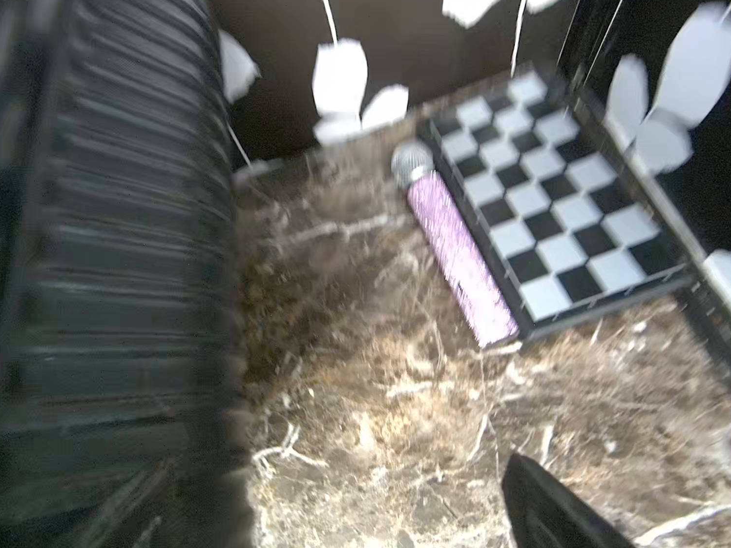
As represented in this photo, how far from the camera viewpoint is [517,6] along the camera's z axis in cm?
40.5

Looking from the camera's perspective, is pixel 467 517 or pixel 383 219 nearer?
pixel 467 517

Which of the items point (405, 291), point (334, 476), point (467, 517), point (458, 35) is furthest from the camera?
point (458, 35)

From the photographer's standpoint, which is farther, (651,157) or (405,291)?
(651,157)

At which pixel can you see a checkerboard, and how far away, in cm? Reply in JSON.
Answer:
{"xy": [550, 200], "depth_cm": 36.1}

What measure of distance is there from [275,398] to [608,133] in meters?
0.510

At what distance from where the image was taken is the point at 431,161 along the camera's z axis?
0.392 m

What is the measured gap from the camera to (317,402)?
0.352 meters

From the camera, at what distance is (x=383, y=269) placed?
398 millimetres

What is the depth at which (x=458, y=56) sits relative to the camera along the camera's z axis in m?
0.434

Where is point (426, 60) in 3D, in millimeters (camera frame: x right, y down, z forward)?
(73, -246, 426)

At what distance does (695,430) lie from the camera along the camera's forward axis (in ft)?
0.960

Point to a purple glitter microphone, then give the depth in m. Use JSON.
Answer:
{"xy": [454, 249], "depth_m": 0.353}

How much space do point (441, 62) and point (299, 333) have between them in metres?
0.362

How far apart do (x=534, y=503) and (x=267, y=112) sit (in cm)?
45.9

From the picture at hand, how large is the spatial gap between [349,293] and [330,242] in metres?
0.073

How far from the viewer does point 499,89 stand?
428mm

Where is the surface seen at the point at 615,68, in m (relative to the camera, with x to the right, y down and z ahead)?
(0.297, -0.230, 0.434)

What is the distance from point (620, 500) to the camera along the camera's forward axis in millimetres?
283
